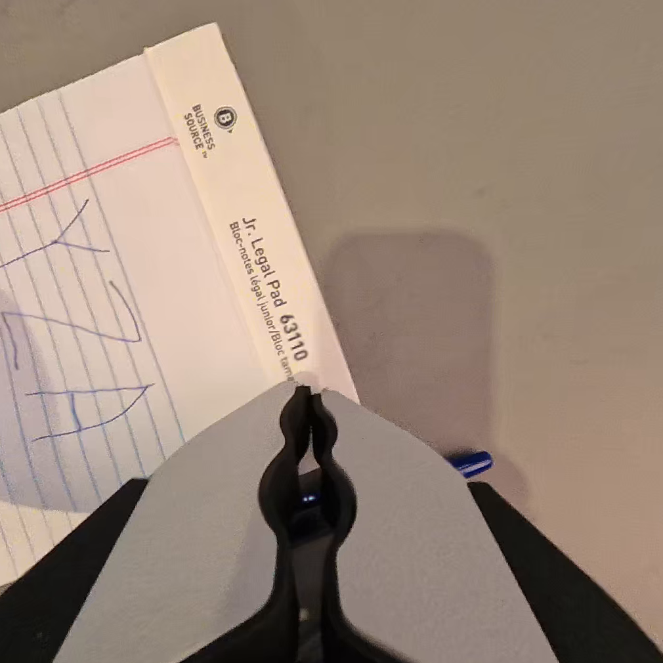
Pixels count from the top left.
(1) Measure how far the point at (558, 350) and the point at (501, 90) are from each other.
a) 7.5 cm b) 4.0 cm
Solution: a)
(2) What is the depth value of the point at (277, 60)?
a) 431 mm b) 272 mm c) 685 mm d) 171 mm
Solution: d)
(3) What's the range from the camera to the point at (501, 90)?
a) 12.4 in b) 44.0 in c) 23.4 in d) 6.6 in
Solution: d)
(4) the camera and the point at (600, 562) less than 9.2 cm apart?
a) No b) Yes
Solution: a)
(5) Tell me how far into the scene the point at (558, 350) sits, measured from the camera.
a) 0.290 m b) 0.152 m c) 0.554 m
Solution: b)
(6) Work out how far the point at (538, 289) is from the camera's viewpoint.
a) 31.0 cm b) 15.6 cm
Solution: b)
